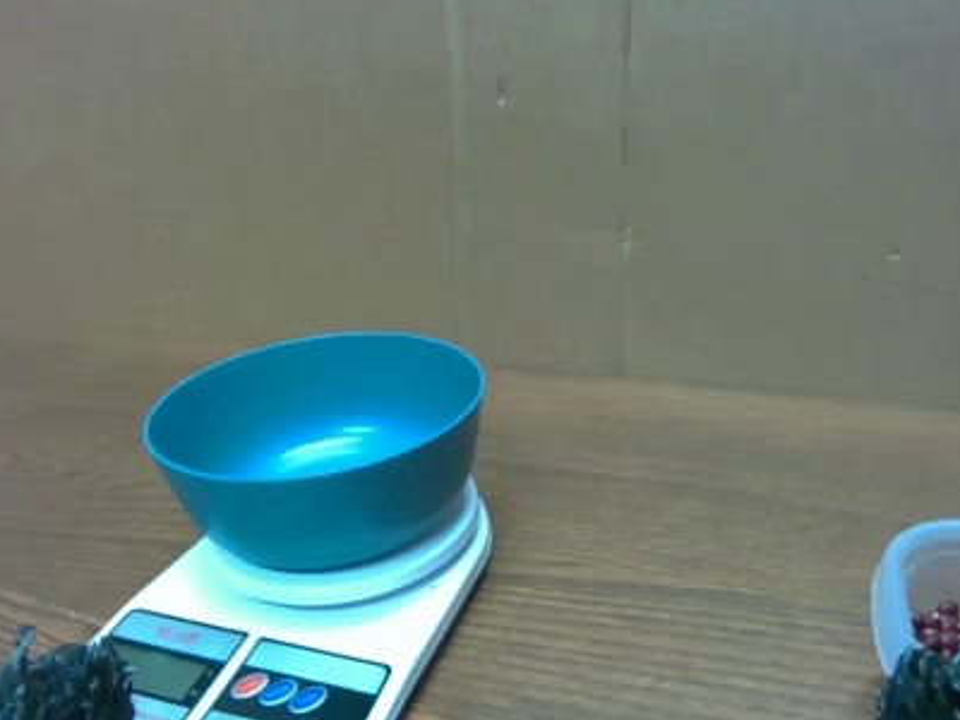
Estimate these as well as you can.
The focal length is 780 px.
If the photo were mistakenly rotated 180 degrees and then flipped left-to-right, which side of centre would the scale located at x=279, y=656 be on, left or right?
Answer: Left.
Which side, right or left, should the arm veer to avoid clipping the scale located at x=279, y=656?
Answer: Right.
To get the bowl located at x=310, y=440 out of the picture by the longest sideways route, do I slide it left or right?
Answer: Right.
